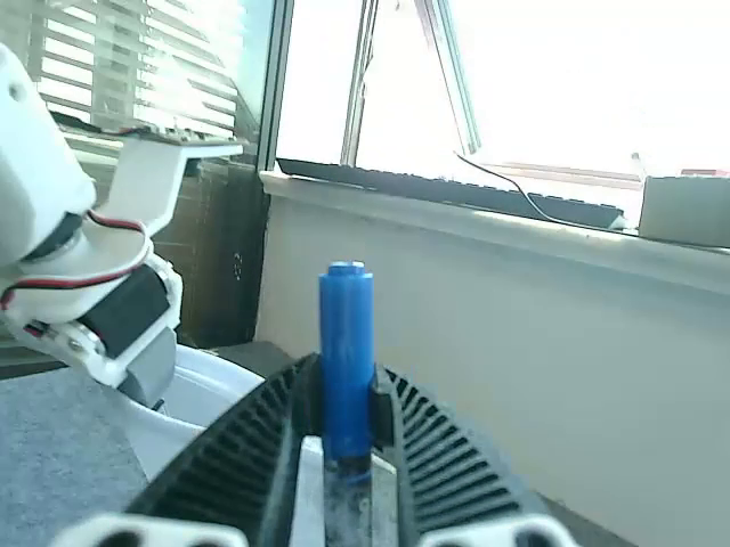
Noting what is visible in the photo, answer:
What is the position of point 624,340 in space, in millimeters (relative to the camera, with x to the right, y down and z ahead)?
(215, 58, 451)

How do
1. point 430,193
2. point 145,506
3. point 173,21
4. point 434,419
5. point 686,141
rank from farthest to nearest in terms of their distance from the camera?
point 686,141
point 173,21
point 430,193
point 434,419
point 145,506

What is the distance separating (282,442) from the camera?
97 mm

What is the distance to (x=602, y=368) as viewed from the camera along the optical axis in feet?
1.52

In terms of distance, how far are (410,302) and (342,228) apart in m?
0.14

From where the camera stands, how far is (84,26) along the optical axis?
23.34 inches

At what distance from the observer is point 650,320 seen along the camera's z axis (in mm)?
436

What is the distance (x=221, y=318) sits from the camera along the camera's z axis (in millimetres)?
775

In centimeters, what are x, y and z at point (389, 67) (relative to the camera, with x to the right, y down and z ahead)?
(1.9, -36.4, 90.8)

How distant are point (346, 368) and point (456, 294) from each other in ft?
1.47

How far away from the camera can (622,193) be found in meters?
0.90

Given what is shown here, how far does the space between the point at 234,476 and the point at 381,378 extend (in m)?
0.04

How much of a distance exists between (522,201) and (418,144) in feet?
1.86

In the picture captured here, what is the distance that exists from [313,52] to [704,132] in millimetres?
606

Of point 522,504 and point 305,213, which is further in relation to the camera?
point 305,213

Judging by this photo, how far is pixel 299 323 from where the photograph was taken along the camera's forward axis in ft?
2.41

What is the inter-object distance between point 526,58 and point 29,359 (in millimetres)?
862

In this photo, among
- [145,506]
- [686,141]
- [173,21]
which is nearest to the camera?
[145,506]

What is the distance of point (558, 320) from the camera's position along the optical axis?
48.8 cm

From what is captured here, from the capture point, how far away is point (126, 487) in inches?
16.68

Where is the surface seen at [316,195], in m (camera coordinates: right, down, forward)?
(-0.080, -0.101, 0.660)

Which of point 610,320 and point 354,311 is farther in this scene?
point 610,320

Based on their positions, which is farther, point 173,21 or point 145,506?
point 173,21
